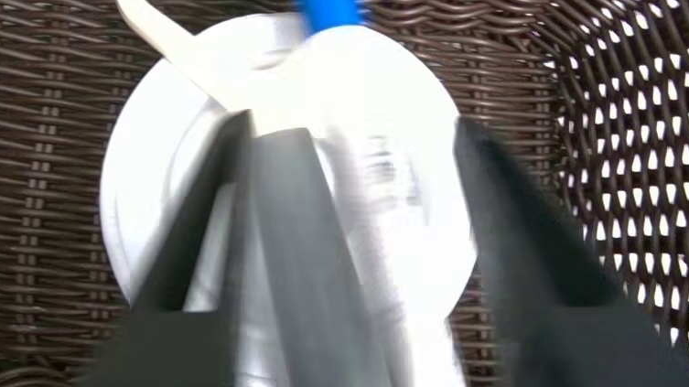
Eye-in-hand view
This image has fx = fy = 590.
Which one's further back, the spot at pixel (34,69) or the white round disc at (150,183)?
It's the spot at pixel (34,69).
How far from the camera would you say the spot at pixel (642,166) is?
19.9 cm.
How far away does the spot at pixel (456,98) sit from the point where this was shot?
I'd say 22.0 cm.
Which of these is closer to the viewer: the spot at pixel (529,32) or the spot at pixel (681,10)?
That would be the spot at pixel (681,10).
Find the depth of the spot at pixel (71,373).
It's about 17.9 cm away.
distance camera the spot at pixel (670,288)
The depth is 18.9 cm.
